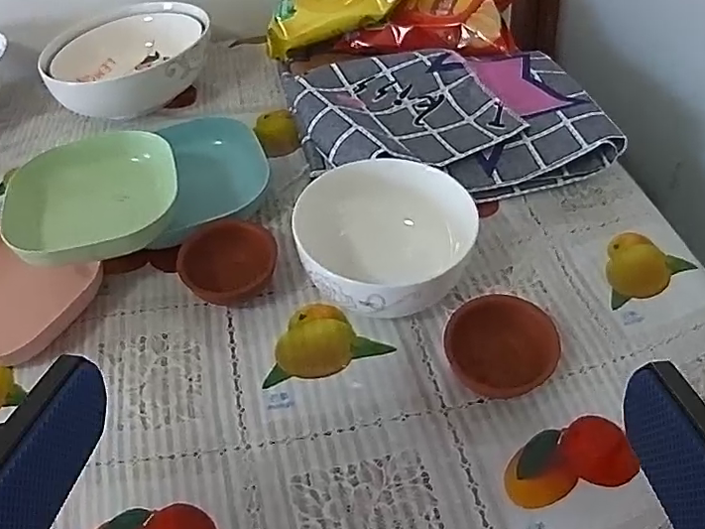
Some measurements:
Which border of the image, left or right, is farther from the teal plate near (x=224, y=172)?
right

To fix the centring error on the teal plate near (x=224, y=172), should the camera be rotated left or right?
left

